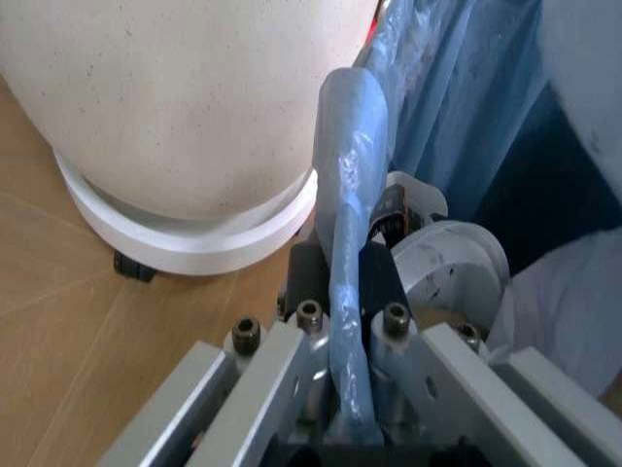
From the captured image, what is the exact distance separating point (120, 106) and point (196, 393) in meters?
0.23

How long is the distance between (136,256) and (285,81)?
0.28 m

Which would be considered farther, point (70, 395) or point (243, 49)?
point (70, 395)

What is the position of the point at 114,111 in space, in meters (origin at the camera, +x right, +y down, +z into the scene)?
(-0.152, -0.072, 0.246)

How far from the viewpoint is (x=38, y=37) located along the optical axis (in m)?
0.21

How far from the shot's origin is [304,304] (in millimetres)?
94

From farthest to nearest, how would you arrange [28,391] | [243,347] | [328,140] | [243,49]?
[28,391], [243,49], [328,140], [243,347]

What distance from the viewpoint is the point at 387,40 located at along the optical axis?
0.14 m

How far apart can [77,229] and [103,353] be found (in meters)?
0.16

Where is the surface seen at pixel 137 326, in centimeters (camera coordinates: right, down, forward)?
(-24.6, 9.9, 45.4)

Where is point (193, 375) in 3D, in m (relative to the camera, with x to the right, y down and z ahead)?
(-0.028, 0.026, 0.078)

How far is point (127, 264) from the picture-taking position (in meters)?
0.46

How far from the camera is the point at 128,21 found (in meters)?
0.20

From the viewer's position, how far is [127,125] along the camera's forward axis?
0.25 m

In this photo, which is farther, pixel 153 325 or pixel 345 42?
pixel 153 325

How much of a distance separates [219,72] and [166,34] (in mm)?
39

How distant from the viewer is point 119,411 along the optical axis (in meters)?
0.41

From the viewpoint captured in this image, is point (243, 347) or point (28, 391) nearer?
point (243, 347)

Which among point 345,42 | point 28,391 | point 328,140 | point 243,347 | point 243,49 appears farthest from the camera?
point 28,391

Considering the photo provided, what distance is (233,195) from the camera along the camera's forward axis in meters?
0.34

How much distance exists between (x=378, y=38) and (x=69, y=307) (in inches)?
19.59

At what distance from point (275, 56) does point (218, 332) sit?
33.3 cm

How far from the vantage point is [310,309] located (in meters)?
0.10
